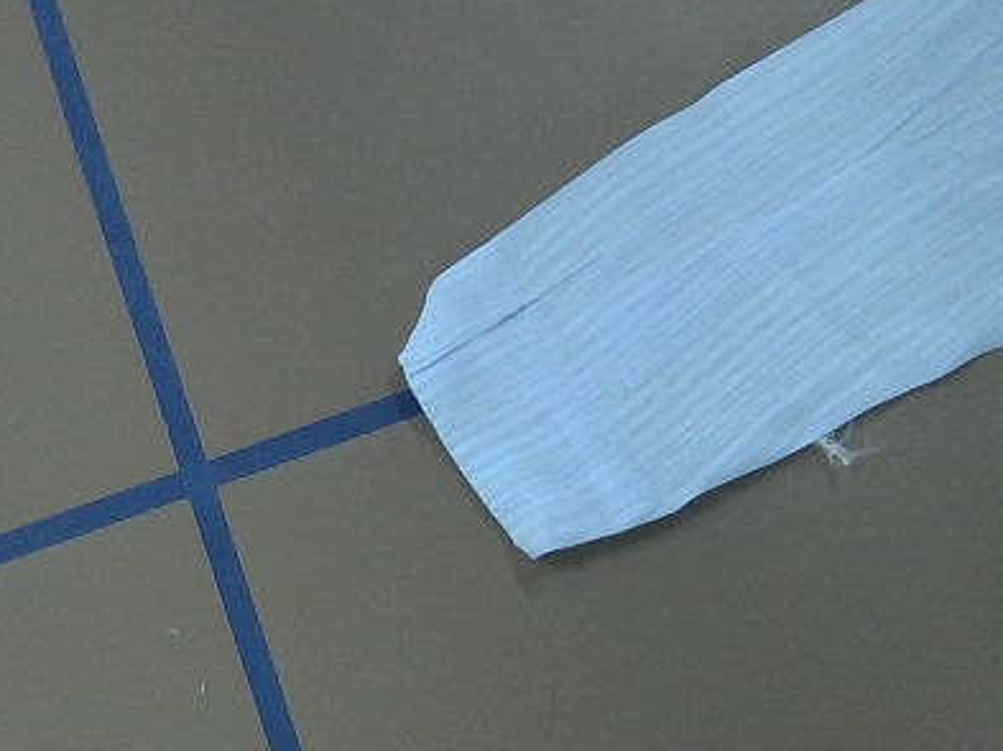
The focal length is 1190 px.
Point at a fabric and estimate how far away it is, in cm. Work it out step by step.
Location: (935, 172)
Endpoints: (751, 67), (956, 366)
Apparent span = √((956 - 751)² + (366 - 67)²) = 363 px
Physical span ≈ 12.8 cm
Depth = focal length · physical span / apparent span = 1190 · 12.8 / 363 = 42.0 cm
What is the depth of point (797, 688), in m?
0.394
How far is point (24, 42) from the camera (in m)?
0.438
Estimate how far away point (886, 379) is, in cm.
40.7
